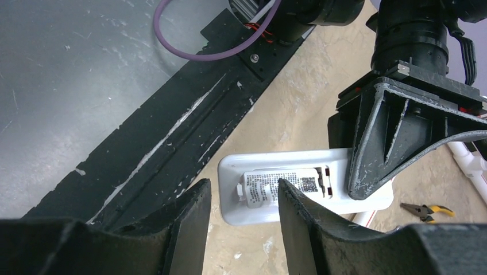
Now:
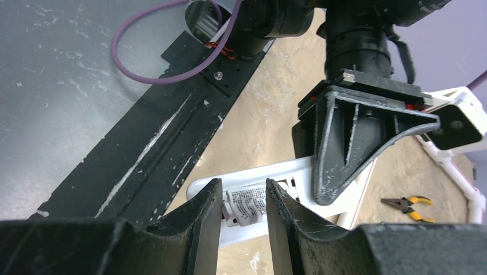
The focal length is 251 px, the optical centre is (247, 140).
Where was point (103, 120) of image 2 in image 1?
[140, 90]
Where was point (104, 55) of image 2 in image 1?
[147, 26]
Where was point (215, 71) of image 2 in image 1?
[251, 53]
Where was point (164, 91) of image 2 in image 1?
[200, 68]
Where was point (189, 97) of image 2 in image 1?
[224, 76]
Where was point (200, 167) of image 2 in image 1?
[226, 147]
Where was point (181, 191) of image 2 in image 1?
[206, 168]
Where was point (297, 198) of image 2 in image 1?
[329, 189]
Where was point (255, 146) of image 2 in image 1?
[282, 133]
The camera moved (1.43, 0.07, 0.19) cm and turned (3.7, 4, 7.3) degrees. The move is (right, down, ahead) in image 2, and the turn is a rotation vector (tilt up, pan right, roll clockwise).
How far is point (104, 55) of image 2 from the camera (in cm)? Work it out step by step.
In image 1: (147, 26)
Lens distortion: small
Without the rotation = (147, 26) rotated by (-3.7, -4, -7.3) degrees = (116, 56)
Parallax in x = 116 - 104 = 12 px
Pixels from centre = 116 - 247 = -131 px
Depth = (focal length * move right - pixels from centre * move ahead) / parallax = (251 * 1.43 - (-131) * 0.19) / 12 = (358.93 - (-24.89)) / 12 = 383.82 / 12 = 32.0 cm
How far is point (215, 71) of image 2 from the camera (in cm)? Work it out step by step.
In image 1: (251, 53)
Lens distortion: small
Without the rotation = (251, 53) rotated by (-3.7, -4, -7.3) degrees = (224, 72)
Parallax in x = 224 - 215 = 9 px, too small to triangulate
Depth by eye ≈ 38.3 cm
